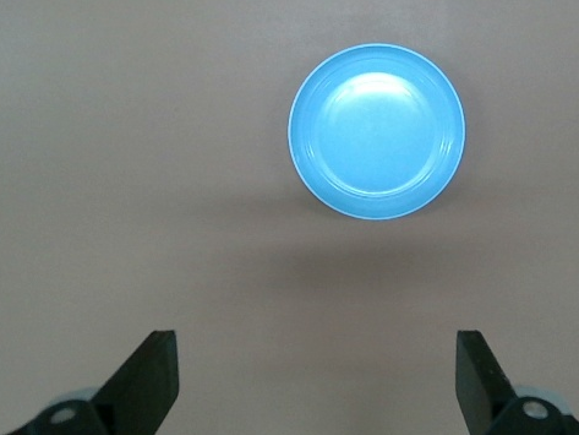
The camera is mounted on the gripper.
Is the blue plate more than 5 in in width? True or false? true
